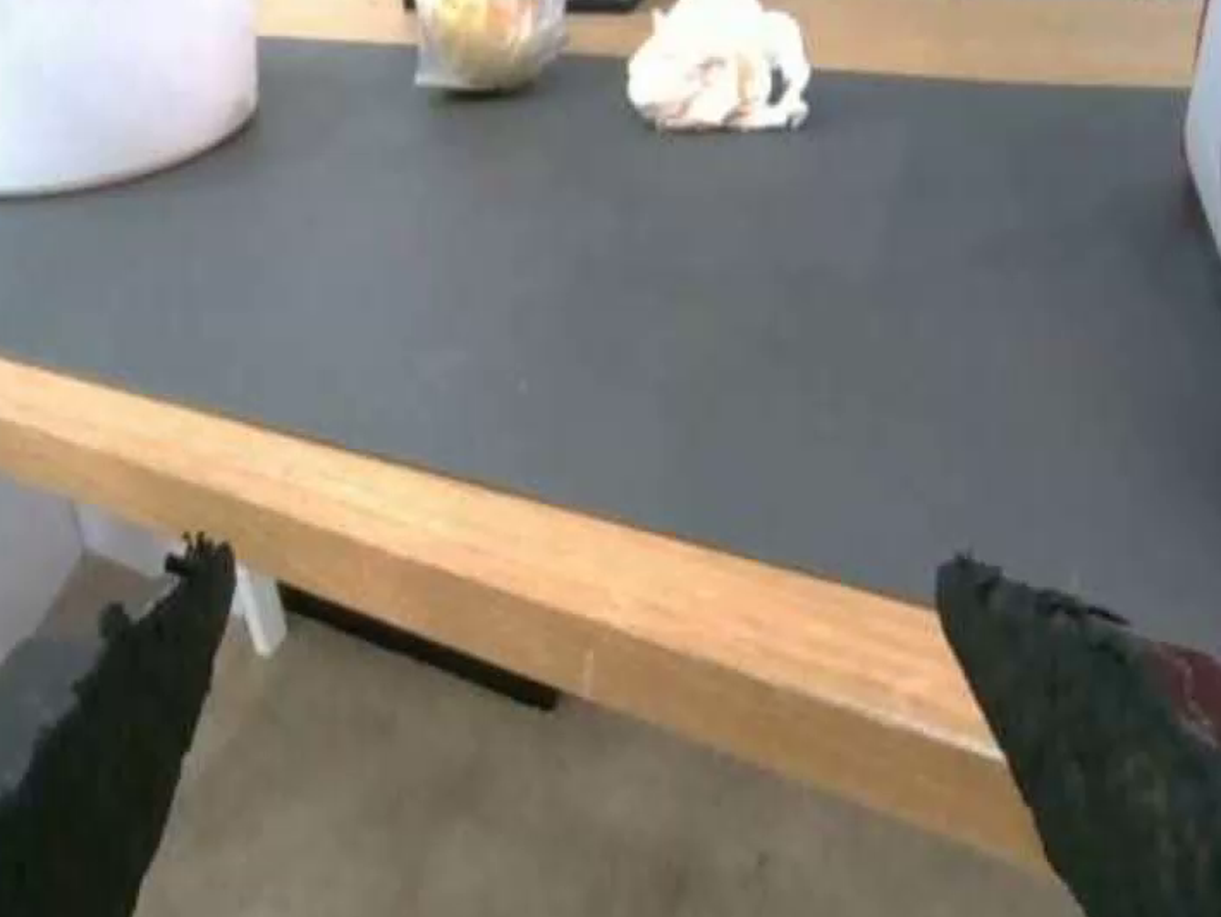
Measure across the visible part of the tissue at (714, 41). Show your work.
Actual span ≈ 8.6 cm
Edges: (644, 40), (806, 44)
Apparent span = √((806 − 644)² + (44 − 40)²) = 162 px
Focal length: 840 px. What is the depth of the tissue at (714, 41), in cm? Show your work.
Depth = focal length × actual span ÷ apparent span = 840 × 8.6 ÷ 162 = 44.6 cm
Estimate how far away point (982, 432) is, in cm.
25.0
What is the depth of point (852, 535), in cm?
22.2
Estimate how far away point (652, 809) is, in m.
1.066
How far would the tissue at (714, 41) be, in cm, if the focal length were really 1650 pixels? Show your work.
Depth = focal length × actual span ÷ apparent span = 1650 × 8.6 ÷ 162 = 87.6 cm
